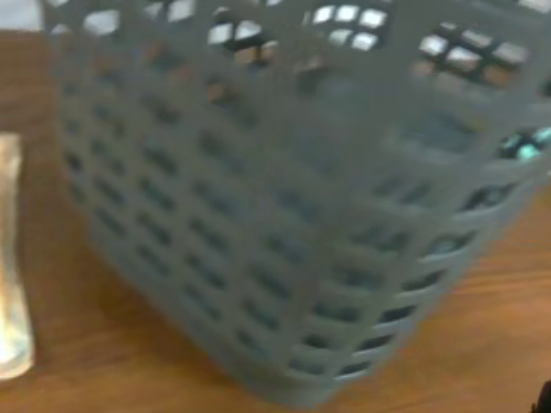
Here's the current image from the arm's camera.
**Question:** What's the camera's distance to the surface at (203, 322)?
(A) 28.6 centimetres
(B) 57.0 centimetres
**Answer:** (A)

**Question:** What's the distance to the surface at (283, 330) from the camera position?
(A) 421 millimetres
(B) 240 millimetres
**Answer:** (B)

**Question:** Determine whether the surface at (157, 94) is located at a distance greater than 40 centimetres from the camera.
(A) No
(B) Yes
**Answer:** (A)

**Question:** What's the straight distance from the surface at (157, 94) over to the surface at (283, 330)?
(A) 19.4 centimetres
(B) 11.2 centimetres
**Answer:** (B)

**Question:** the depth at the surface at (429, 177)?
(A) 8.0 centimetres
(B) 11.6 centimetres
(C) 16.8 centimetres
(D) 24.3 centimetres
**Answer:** (C)

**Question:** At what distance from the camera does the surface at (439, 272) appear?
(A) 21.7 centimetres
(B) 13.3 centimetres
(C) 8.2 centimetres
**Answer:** (A)

